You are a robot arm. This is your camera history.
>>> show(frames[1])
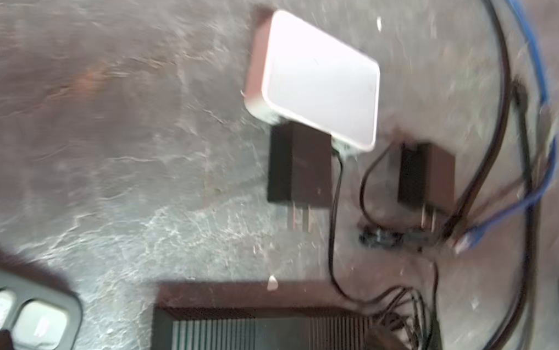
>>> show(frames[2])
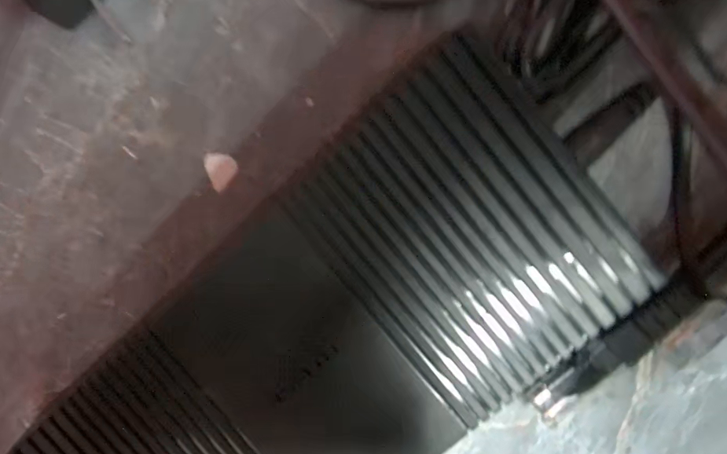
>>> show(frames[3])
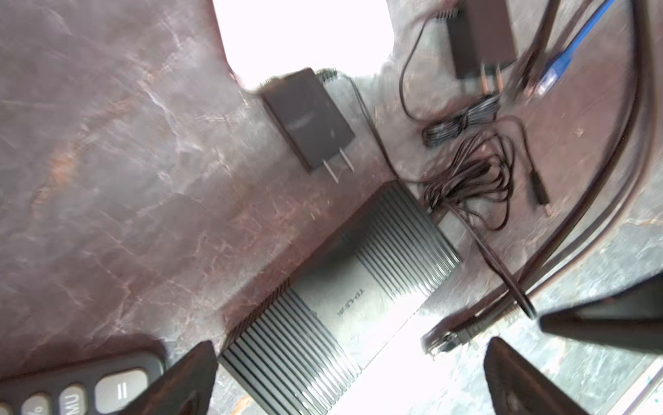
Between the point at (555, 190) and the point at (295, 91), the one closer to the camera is the point at (295, 91).
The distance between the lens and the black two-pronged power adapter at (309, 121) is 0.161m.
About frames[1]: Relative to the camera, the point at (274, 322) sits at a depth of 0.224m.
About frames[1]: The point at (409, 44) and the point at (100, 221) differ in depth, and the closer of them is the point at (100, 221).
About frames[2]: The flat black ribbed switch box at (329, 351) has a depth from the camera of 0.117m.
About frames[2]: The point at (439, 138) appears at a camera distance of 0.114m.
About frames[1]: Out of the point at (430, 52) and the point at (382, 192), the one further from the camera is the point at (430, 52).
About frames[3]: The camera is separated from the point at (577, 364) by 0.212m.
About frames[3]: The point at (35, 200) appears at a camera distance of 0.166m.
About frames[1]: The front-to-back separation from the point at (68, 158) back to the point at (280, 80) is 0.070m.
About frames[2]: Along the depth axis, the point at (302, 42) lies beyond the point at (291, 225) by 0.021m.
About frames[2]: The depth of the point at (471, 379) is 0.123m.
